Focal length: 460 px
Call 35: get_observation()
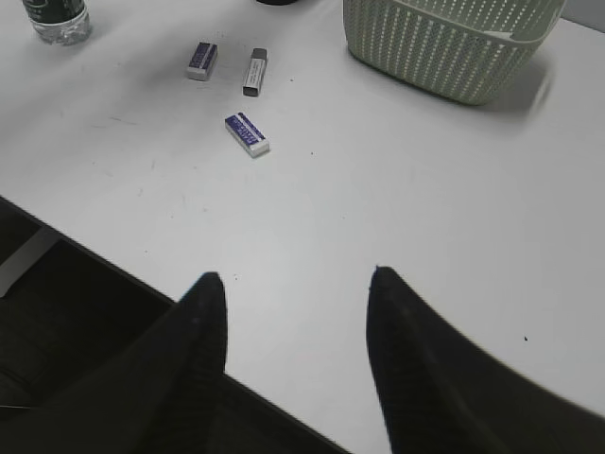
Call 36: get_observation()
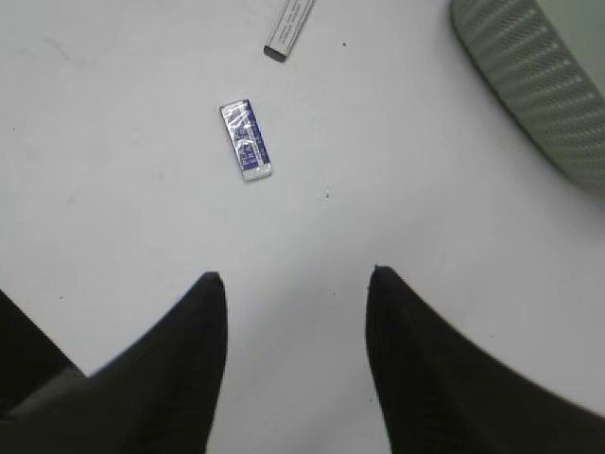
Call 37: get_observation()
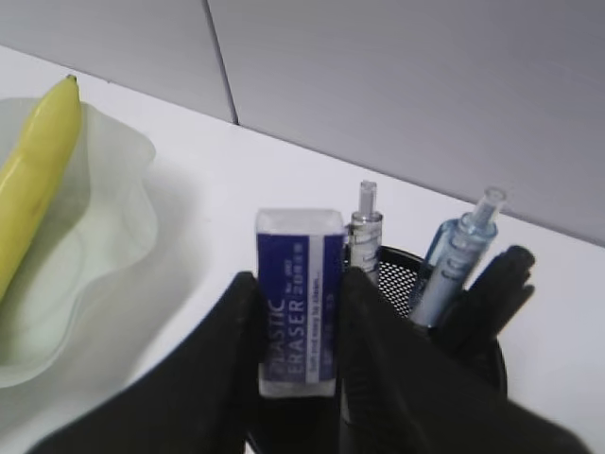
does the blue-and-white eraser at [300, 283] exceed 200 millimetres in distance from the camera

no

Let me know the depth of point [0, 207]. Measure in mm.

278 millimetres

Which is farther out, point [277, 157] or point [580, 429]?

point [277, 157]

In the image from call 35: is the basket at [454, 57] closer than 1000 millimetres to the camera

yes

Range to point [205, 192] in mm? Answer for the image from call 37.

322 millimetres

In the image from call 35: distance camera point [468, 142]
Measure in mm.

454 millimetres

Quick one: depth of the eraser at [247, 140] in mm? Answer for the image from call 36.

291 millimetres

